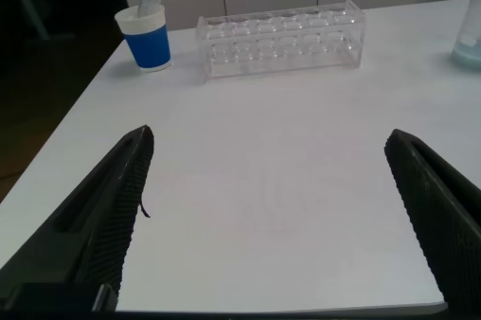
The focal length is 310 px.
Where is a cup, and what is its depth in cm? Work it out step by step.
Location: (144, 29)
Endpoints: (140, 17), (147, 71)
Apparent size = sqrt((147 - 140)^2 + (71 - 17)^2) = 54 px
Actual size ≈ 8.8 cm
Distance from the camera = focal length * actual size / apparent size = 310 * 8.8 / 54 = 50.5 cm
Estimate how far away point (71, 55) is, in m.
2.69
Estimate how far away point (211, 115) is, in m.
0.40
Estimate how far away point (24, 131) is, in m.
1.88
